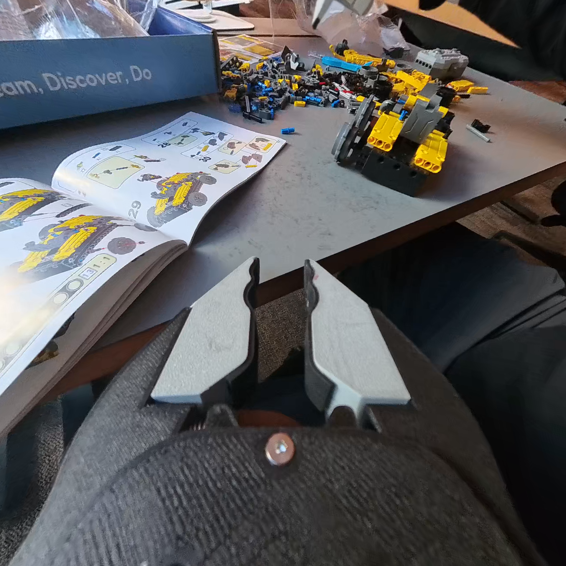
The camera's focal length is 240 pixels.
Can you tell if point (x=93, y=298) is more than 6 cm away from the camera? yes
How far would I have to move to get from point (x=482, y=336) to point (x=296, y=82) in a straight line? 43.0 cm
quick check: point (x=351, y=71) or point (x=178, y=178) closer to cam? point (x=178, y=178)
What is the distance between the camera and point (x=482, y=336)? 26.0 cm
What's the distance to point (x=552, y=423) from the camera position? 14.6 cm
